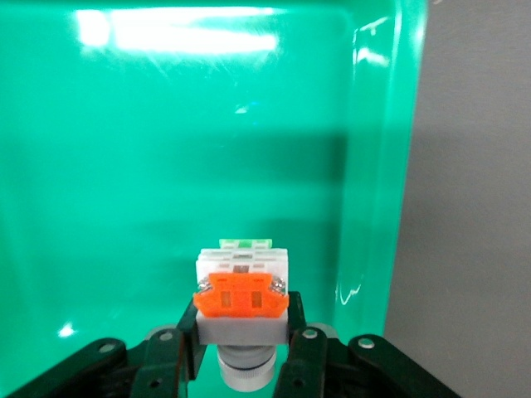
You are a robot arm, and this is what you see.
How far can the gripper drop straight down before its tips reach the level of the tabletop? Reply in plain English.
I'd estimate 58 millimetres.
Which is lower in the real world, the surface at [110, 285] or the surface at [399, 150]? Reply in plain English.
It's the surface at [110, 285].
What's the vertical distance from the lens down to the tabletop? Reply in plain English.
The camera is at 194 millimetres.
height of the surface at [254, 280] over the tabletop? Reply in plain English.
Its height is 88 millimetres.
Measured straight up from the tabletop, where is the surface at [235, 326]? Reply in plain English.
It's 89 millimetres up.
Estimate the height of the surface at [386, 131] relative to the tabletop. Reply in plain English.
Its height is 28 millimetres.
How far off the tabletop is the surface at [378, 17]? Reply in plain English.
It's 20 millimetres up.
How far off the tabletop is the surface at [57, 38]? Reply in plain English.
It's 0 millimetres up.
